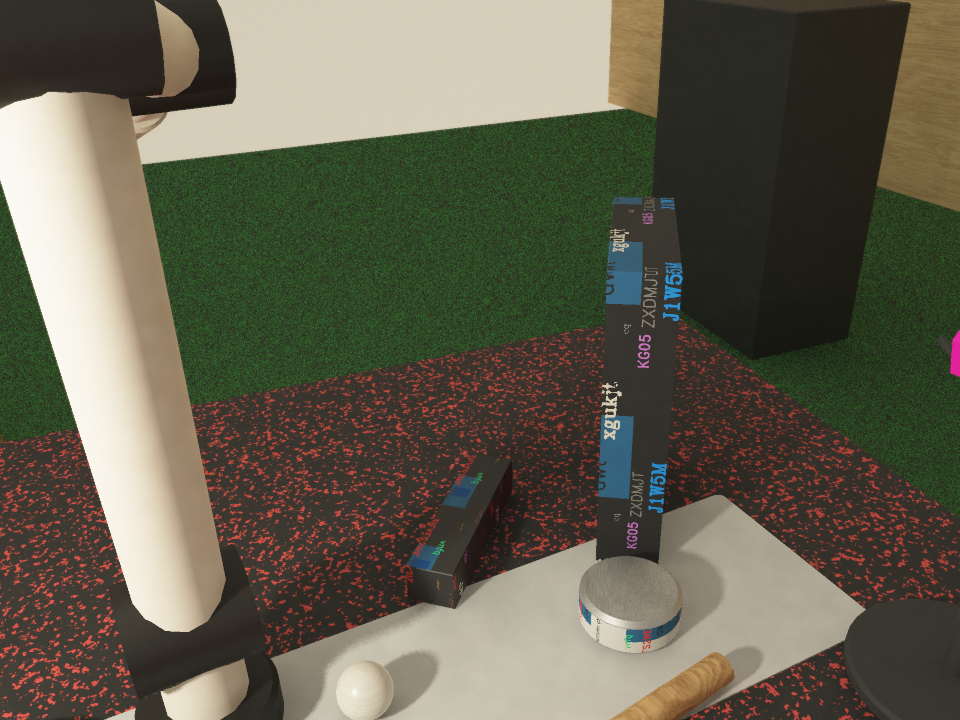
Looking through the camera, the can at <630, 604> is about 68.4 centimeters away.
Relative to the camera, the ball at <364, 690> sits at a depth of 61.4 centimeters.
The box at <637, 375> is farther from the camera than the spot at pixel <5, 96> by 35.3 centimeters.
From the lens, the spot at pixel <791, 330> is about 237.5 centimeters away.
A straight line from the ball at <364, 690> to the spot at pixel <5, 96> would be 45.6 centimeters long.
From where the picture was taken, the spot at pixel <880, 719> is about 61.7 centimeters away.
The direct distance between the spot at pixel <791, 330> and the box at <637, 375> works out to 185.1 centimeters.
